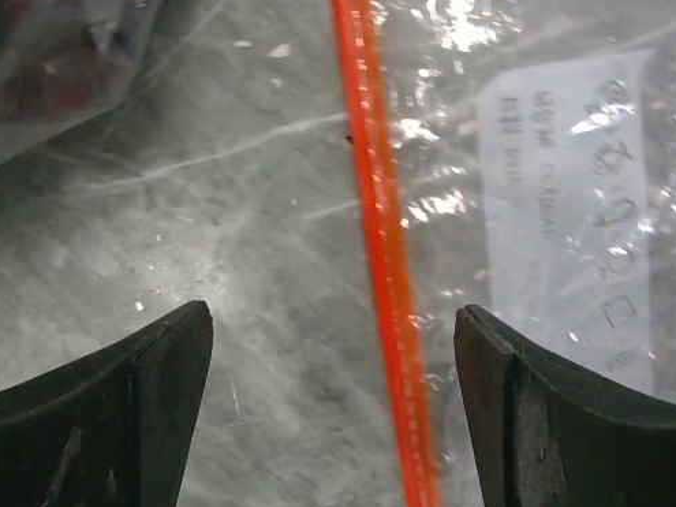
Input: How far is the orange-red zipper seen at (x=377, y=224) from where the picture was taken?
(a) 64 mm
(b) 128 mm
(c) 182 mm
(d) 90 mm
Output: c
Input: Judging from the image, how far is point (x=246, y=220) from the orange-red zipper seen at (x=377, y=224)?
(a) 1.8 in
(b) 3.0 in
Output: a
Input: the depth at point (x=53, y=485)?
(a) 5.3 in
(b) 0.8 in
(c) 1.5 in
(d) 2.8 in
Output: d
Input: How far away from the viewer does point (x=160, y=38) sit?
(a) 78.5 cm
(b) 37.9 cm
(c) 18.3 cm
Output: c
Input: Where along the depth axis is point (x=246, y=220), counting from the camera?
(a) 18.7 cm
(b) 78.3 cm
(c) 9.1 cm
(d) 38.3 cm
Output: a
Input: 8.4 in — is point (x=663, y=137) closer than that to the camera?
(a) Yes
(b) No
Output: a
